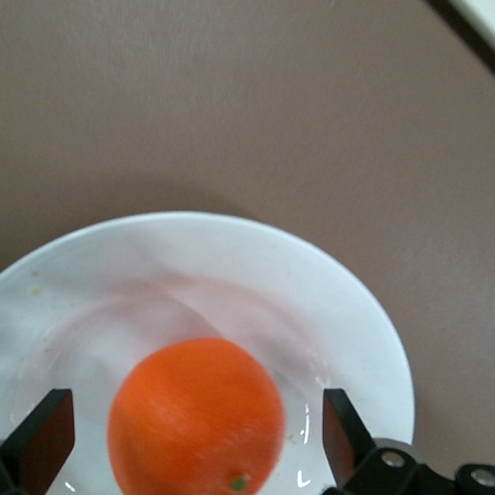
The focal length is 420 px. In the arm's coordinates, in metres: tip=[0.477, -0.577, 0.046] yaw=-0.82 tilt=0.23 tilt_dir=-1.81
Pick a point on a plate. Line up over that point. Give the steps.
Plate: pixel (92, 298)
Where the gripper would land: (199, 397)
Error right in the image ≈ -0.044 m
Error up in the image ≈ 0.029 m
Image right, in the arm's axes = (cos(yaw), sin(yaw)) = (cos(-0.82), sin(-0.82)) = (0.682, -0.731)
Image up, in the arm's axes = (-sin(yaw), cos(yaw)) = (0.731, 0.682)
Move = error right × image right + error up × image up = -0.044 × (0.682, -0.731) + 0.029 × (0.731, 0.682) = (-0.009, 0.052) m
Target = tip + move = (0.477, -0.577) + (-0.009, 0.052) = (0.468, -0.525) m
Distance to move = √((-0.009)² + 0.052²) = 0.053 m
Lined up before moving (within 0.02 m)? 0.053 ≥ 0.02, so no
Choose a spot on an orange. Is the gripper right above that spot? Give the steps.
Orange: pixel (195, 417)
Where the gripper would land: (199, 397)
Error right in the image ≈ -0.002 m
Error up in the image ≈ 0.002 m
Image right, in the arm's axes = (cos(yaw), sin(yaw)) = (cos(-0.82), sin(-0.82)) = (0.682, -0.731)
Image up, in the arm's axes = (-sin(yaw), cos(yaw)) = (0.731, 0.682)
Move = error right × image right + error up × image up = -0.002 × (0.682, -0.731) + 0.002 × (0.731, 0.682) = (0.000, 0.003) m
Target = tip + move = (0.477, -0.577) + (0.000, 0.003) = (0.477, -0.574) m
Distance to move = √(0.000² + 0.003²) = 0.003 m
Lined up (within 0.02 m)? 0.003 < 0.02, so yes
